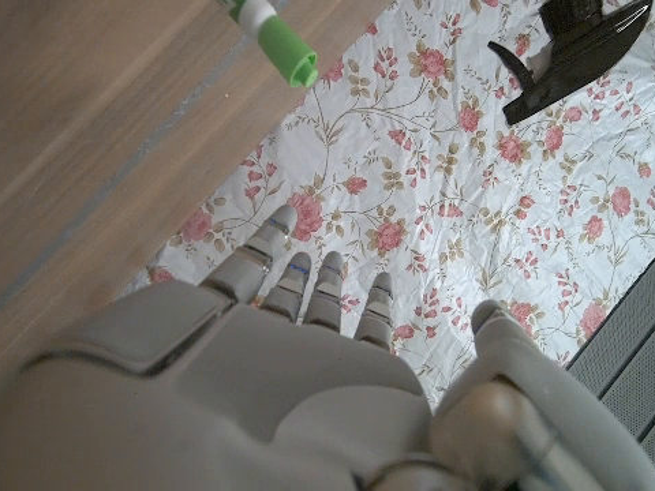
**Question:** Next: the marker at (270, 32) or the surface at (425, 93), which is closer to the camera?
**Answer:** The marker at (270, 32).

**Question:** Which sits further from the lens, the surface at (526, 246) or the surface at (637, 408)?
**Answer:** The surface at (637, 408).

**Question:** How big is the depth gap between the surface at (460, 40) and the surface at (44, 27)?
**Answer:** Approximately 435 mm.

